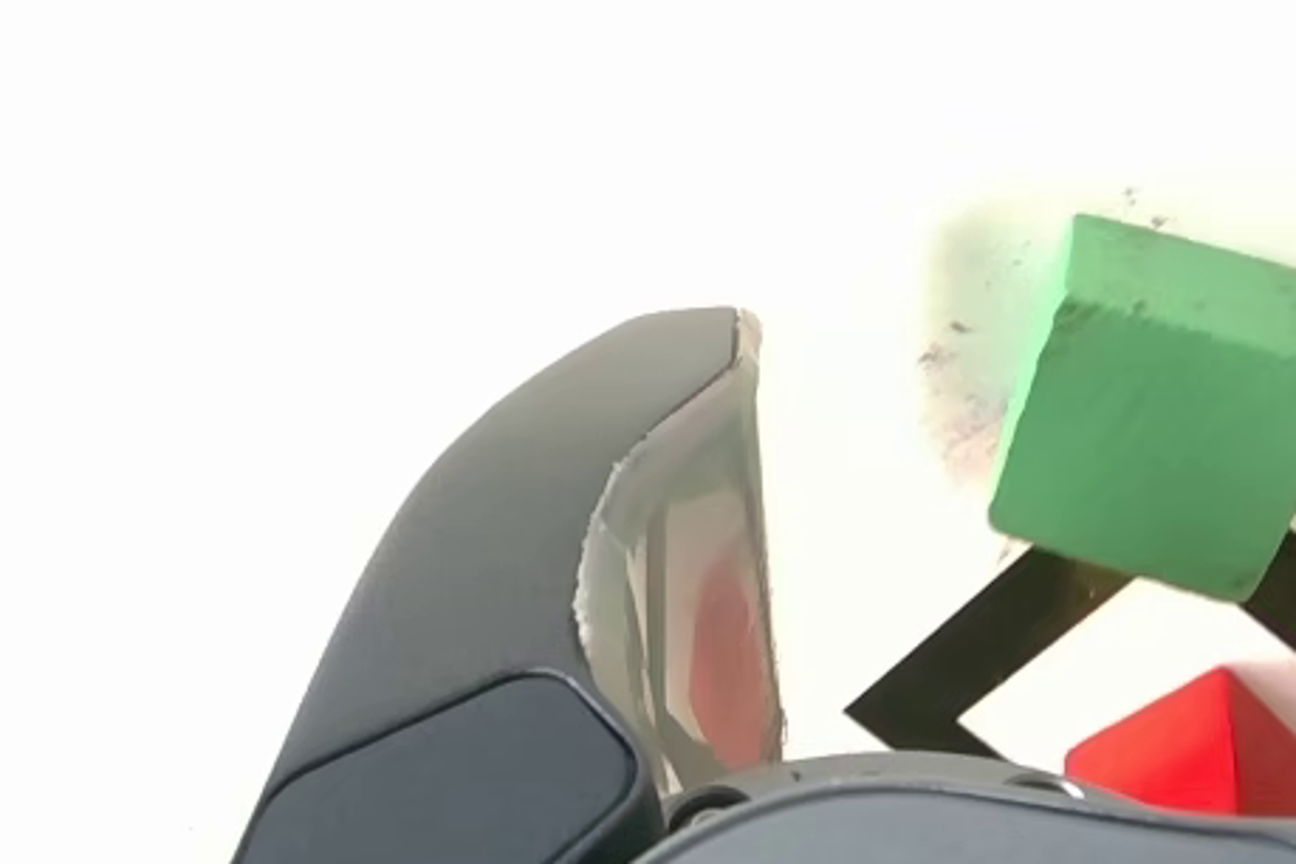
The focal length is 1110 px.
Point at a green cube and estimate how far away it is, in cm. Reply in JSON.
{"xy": [1184, 393], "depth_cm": 14.9}
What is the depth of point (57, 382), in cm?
27.2
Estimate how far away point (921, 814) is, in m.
0.060
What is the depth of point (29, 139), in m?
0.240
